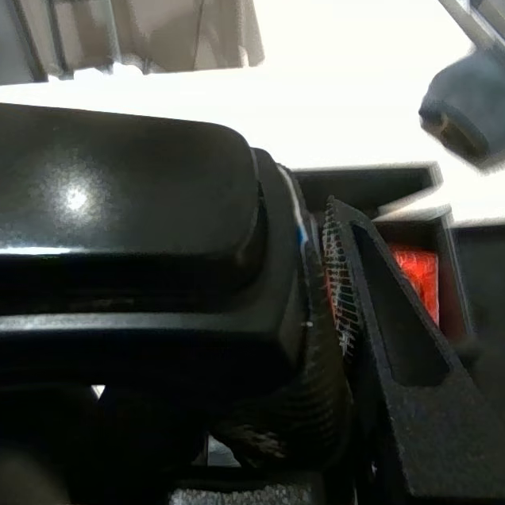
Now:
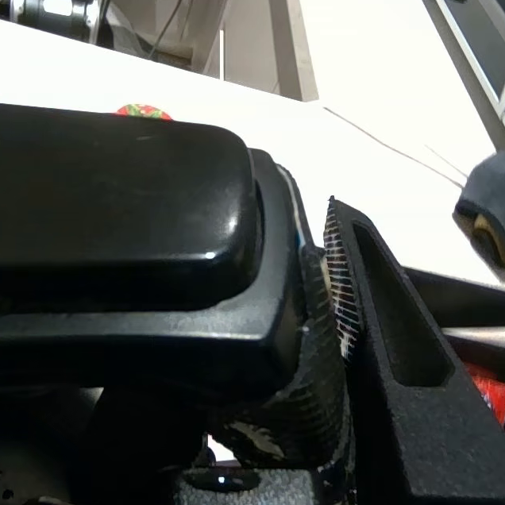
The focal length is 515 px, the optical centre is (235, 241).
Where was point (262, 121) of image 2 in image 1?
[210, 97]
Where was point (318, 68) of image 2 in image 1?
[271, 35]
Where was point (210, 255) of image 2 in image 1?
moved
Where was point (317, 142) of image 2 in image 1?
[266, 99]
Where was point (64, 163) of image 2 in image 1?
on the gripper
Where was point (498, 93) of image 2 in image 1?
out of view
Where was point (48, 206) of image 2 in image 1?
on the gripper
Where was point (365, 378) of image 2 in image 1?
on the gripper
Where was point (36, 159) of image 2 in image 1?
on the gripper
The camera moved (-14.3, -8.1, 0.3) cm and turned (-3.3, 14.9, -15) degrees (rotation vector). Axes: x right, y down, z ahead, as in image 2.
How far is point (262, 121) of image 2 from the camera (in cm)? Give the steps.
Same point in image 1: (210, 97)
Lens distortion: small
Corrected for the turn = (210, 97) rotated by (3.3, -14.9, 15) degrees = (116, 39)
Shift in x = 116 - 262 = -146 px
Pixels from centre = 116 - 235 = -119 px
Depth = (focal length × move right - pixels from centre × move ahead) / shift = (515 × (-14.3) - (-119) × 0.3) / (-146) = (-7364.5 - (-35.7)) / (-146) = -7328.8 / (-146) = 50.2 cm
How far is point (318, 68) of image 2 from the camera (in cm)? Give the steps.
Same point in image 1: (271, 35)
Lens distortion: small
Corrected for the turn = (271, 35) rotated by (3.3, -14.9, 15) degrees = (195, -1)
Shift in x = 195 - 318 = -123 px
Pixels from centre = 195 - 235 = -40 px
Depth = (focal length × move right - pixels from centre × move ahead) / shift = (515 × (-14.3) - (-40) × 0.3) / (-123) = (-7364.5 - (-12)) / (-123) = -7352.5 / (-123) = 59.8 cm
